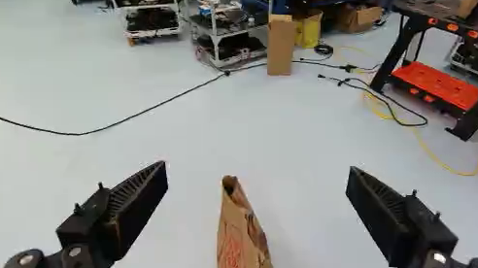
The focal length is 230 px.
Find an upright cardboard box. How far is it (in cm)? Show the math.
Pixel: (281, 49)
Edges: (281, 15), (281, 75)
Apparent span = 75 - 15 = 60 px
Real span ≈ 45.7 cm
Depth = focal length · real span / apparent span = 230 · 45.7 / 60 = 175.2 cm
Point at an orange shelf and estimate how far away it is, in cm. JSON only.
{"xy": [437, 84], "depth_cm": 160.6}
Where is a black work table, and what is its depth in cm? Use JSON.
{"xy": [467, 30], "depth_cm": 117.0}
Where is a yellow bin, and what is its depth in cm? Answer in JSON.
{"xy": [308, 30], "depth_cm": 224.9}
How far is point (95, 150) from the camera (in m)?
1.303
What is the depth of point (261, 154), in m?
1.293
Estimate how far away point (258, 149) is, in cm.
132.5
